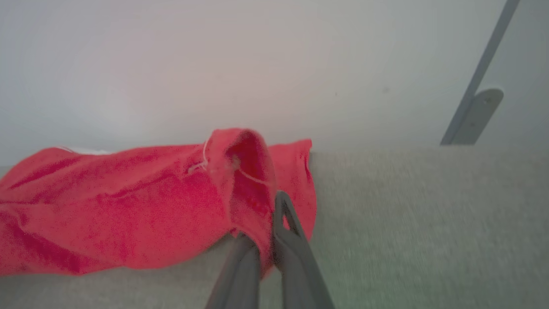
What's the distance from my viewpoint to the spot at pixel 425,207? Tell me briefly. Somewhere near 8.2 in.
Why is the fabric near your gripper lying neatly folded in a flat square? It isn't neatly folded; it's crumpled, with part of it lifted up.
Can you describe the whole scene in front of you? A crumpled piece of red fabric lies on a grey surface, with part of it lifted up near dark gripper fingers. Behind it is a plain, pale upright surface. A grey strip with a rounded piece beside its lower end runs down at the upper right.
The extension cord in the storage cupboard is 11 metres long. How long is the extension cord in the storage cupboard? 11 metres.
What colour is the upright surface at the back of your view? Pale grey or off-white.
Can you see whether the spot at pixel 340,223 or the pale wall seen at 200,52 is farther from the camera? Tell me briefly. The pale wall seen at 200,52 is the farther one.
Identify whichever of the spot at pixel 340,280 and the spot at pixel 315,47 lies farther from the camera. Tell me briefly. It would be the spot at pixel 315,47.
